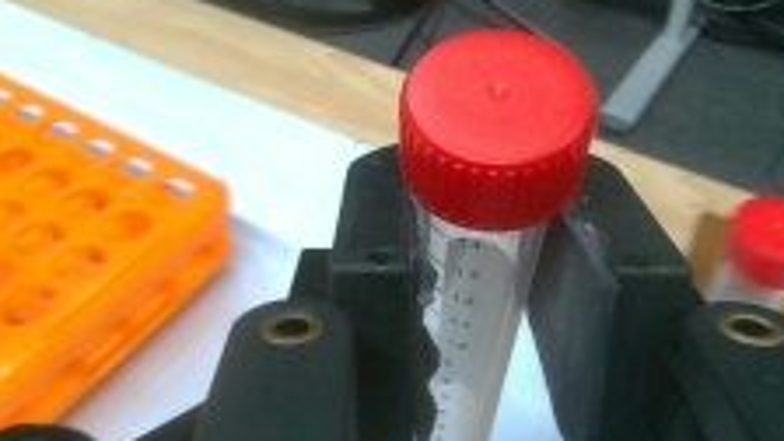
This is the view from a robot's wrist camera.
### To grasp the red cap located at (498, 92), what opening width is needed in centimeters? Leave out the unit.
1.8

### In this image, which is closer: the orange rack or the red cap located at (498, 92)?
red cap

### How long would a straight line from the orange rack located at (85, 215) to the red cap located at (498, 92) be in centimeters? Leave out the unit.
25.6

